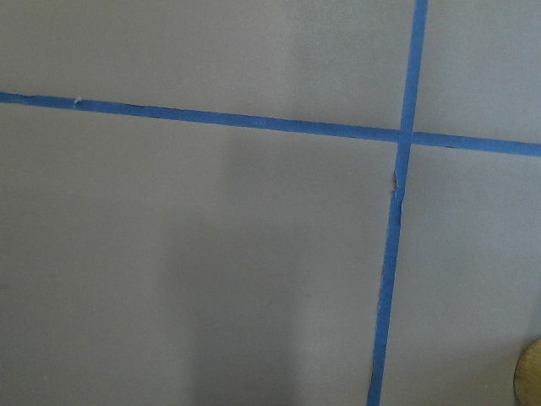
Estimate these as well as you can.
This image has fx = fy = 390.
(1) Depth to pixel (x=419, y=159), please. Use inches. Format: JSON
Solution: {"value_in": 12.4}
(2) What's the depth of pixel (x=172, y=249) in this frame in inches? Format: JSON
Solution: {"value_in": 13.1}
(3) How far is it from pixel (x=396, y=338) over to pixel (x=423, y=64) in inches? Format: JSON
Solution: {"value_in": 8.7}
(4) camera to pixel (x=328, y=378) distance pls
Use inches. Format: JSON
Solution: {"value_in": 12.4}
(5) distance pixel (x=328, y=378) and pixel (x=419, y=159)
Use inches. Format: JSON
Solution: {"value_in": 7.5}
